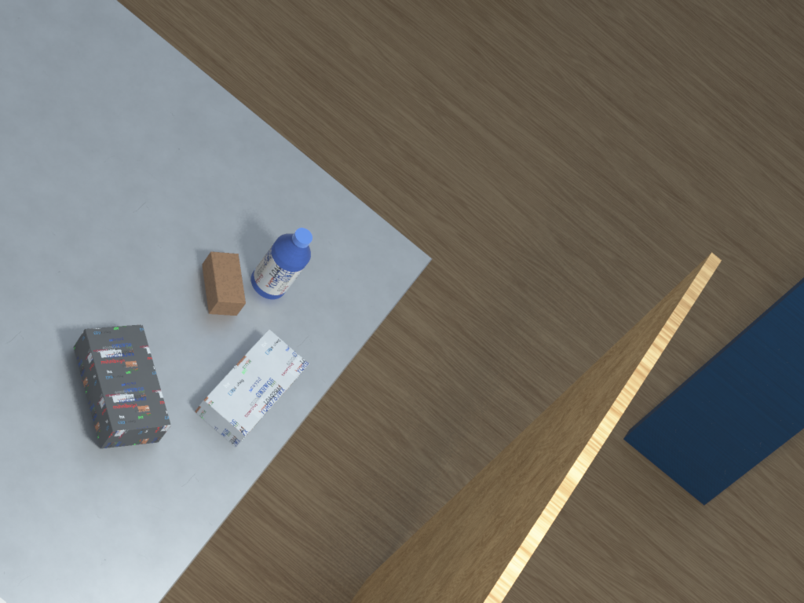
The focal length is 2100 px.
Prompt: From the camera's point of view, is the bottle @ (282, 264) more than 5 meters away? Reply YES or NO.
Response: NO

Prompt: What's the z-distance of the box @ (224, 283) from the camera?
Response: 3.39 meters

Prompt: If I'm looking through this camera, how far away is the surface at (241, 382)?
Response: 3.32 meters

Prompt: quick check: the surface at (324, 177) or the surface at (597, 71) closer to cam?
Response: The surface at (324, 177)

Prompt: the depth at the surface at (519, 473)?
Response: 3.46 meters

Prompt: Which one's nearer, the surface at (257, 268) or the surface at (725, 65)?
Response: The surface at (257, 268)

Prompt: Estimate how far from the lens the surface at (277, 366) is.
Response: 3.36 meters

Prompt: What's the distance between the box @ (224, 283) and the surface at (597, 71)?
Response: 2.26 meters

